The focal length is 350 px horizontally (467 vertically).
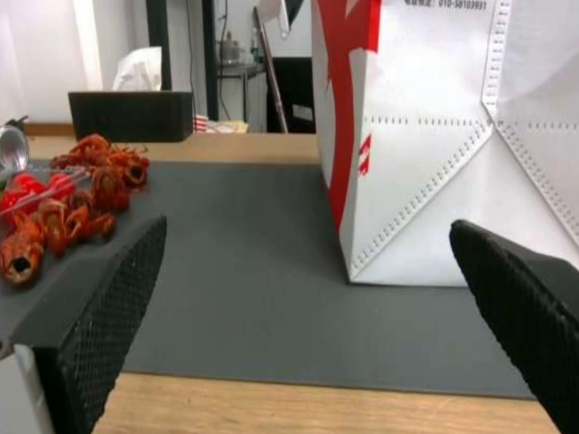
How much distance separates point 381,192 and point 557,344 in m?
0.166

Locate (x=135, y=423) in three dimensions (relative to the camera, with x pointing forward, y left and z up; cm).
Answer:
(16.2, 7.4, -7.4)

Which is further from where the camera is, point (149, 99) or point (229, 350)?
point (149, 99)

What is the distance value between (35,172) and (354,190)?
0.497m

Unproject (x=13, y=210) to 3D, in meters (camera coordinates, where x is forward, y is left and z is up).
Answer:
(0.301, 0.251, 0.004)

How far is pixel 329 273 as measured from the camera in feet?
0.903

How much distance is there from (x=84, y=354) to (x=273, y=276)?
0.203m

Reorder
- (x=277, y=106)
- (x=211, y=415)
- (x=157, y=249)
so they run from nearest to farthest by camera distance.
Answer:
(x=157, y=249) → (x=211, y=415) → (x=277, y=106)

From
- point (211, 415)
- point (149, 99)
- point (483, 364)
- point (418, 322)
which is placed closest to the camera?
point (211, 415)

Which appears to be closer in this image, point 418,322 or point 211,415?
point 211,415

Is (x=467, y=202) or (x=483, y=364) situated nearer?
(x=483, y=364)

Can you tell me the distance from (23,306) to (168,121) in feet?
1.593

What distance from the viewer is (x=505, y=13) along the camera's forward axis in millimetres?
217

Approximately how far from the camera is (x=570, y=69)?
220mm

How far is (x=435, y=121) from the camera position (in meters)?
0.231

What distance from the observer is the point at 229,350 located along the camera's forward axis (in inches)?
8.01

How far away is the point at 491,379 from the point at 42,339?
0.660 ft

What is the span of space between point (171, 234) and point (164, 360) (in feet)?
0.516

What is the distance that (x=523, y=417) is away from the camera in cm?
16.6

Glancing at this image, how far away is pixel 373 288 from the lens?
0.256 metres

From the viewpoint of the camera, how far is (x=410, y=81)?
225mm

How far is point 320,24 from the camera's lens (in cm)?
32.3

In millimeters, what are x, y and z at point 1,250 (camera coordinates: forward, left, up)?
(245, 214, -19)
